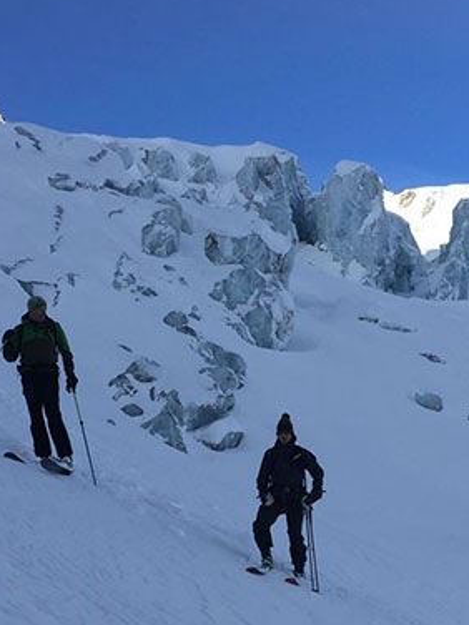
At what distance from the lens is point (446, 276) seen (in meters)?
60.1

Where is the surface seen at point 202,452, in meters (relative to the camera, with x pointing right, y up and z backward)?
(-0.73, -3.18, -18.68)

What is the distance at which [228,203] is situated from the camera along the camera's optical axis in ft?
183

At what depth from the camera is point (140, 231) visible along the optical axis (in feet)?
98.1

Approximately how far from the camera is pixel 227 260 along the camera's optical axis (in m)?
30.6

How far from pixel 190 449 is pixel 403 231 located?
4369cm

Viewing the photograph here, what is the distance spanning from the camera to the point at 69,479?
10.6 m

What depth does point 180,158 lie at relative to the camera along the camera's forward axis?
58.5 m

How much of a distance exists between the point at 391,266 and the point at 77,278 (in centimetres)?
3623

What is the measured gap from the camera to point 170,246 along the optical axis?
2977cm

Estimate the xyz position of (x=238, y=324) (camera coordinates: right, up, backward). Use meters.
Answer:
(0.16, -0.43, -27.01)

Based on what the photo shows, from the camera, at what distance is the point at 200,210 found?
33494 millimetres

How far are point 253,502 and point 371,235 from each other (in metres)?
45.1

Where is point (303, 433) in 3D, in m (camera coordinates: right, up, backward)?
(1.80, -3.16, -21.47)

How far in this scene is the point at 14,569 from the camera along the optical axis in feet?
20.6
